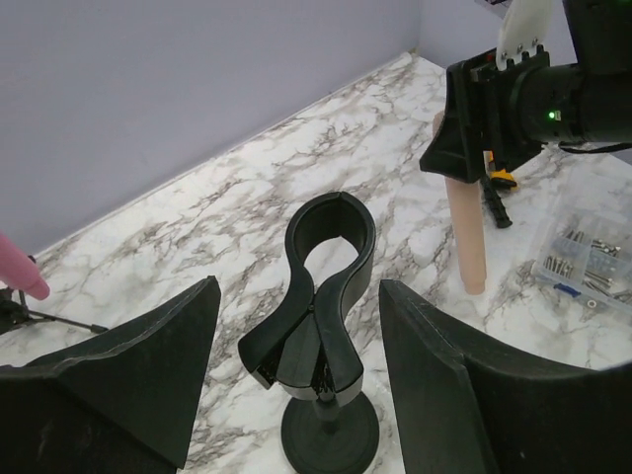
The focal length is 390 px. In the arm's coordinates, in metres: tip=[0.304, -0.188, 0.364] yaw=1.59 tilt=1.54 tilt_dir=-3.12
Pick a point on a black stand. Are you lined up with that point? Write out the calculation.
Black stand: at (301, 350)
Spot straight below the gripper: (305, 316)
Gap right in the image ≈ -0.002 m
Gap up in the image ≈ -0.014 m
Image right, in the arm's axes = (cos(yaw), sin(yaw)) = (cos(1.59), sin(1.59)) = (-0.019, 1.000)
Image up, in the arm's axes = (-sin(yaw), cos(yaw)) = (-1.000, -0.019)
Move = gap right × image right + gap up × image up = -0.002 × (-0.019, 1.000) + (-0.014) × (-1.000, -0.019) = (0.014, -0.002) m
Goal = tip + move = (0.304, -0.188) + (0.014, -0.002) = (0.318, -0.190) m
Length of the move = √(0.014² + (-0.002)²) = 0.014 m
Lined up (within 0.02 m)? 0.014 < 0.02, so yes
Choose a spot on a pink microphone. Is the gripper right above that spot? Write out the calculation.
Pink microphone: at (18, 271)
Spot straight below the gripper: (305, 316)
Gap right in the image ≈ -0.306 m
Gap up in the image ≈ 0.140 m
Image right, in the arm's axes = (cos(yaw), sin(yaw)) = (cos(1.59), sin(1.59)) = (-0.019, 1.000)
Image up, in the arm's axes = (-sin(yaw), cos(yaw)) = (-1.000, -0.019)
Move = gap right × image right + gap up × image up = -0.306 × (-0.019, 1.000) + 0.140 × (-1.000, -0.019) = (-0.134, -0.309) m
Goal = tip + move = (0.304, -0.188) + (-0.134, -0.309) = (0.170, -0.497) m
Length of the move = √((-0.134)² + (-0.309)²) = 0.337 m
Lined up (within 0.02 m)? 0.337 ≥ 0.02, so no
